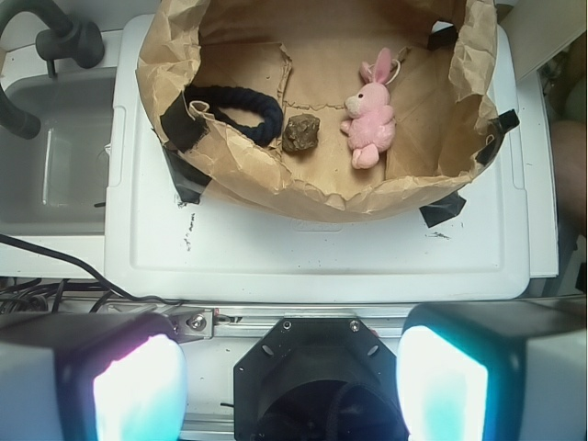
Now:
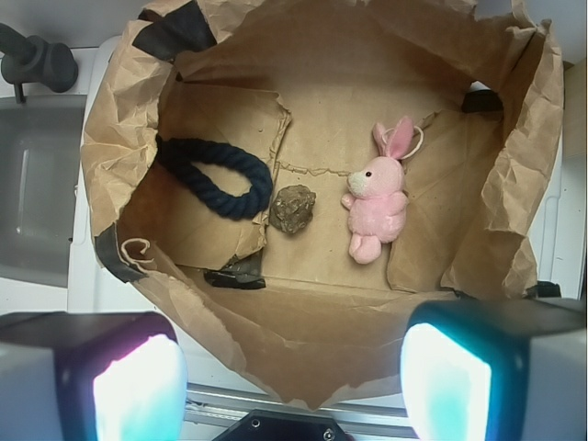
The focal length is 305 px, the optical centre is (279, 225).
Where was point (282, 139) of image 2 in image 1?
[286, 82]
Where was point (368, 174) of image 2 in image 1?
[360, 95]
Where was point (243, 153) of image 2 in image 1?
[256, 93]
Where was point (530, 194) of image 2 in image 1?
[483, 66]
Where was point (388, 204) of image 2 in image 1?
[379, 116]
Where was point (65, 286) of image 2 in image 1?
[99, 232]
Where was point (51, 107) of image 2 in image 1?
[81, 81]
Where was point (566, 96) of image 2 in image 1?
[510, 33]
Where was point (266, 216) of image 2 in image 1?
[280, 141]
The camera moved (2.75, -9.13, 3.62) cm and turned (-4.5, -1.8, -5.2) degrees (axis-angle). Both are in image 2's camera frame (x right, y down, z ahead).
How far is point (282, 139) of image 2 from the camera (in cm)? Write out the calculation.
Same point in image 1: (286, 82)
Lens distortion: small
Without the rotation = (286, 82) rotated by (4.5, 1.8, 5.2) degrees = (311, 53)
Disparity in y = 53 - 139 = -86 px
Pixels from centre = 53 - 225 = -172 px
Depth = (focal length * move down - pixels from centre * move ahead) / disparity = (305 * (-9.13) - (-172) * 3.62) / (-86) = (-2784.65 - (-622.64)) / (-86) = -2162.01 / (-86) = 25.1 cm
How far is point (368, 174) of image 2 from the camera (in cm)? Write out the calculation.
Same point in image 1: (360, 95)
Lens distortion: small
Without the rotation = (360, 95) rotated by (4.5, 1.8, 5.2) degrees = (387, 73)
Disparity in y = 73 - 174 = -101 px
Pixels from centre = 73 - 225 = -152 px
Depth = (focal length * move down - pixels from centre * move ahead) / disparity = (305 * (-9.13) - (-152) * 3.62) / (-101) = (-2784.65 - (-550.24)) / (-101) = -2234.41 / (-101) = 22.1 cm
